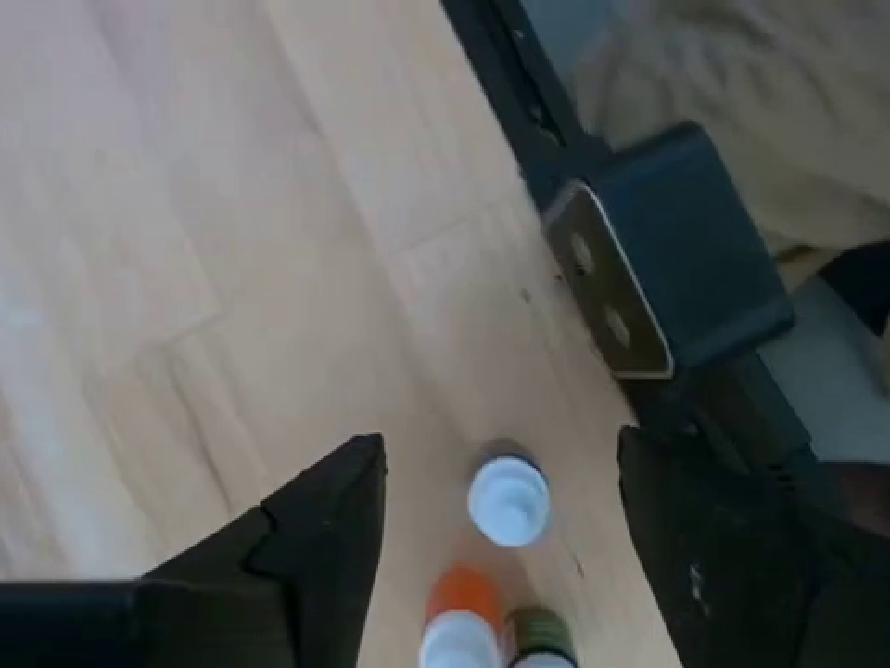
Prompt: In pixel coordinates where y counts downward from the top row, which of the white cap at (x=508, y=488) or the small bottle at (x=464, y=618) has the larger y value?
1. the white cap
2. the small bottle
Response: 2

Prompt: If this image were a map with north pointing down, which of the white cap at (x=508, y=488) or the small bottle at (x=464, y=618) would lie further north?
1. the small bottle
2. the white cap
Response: 1

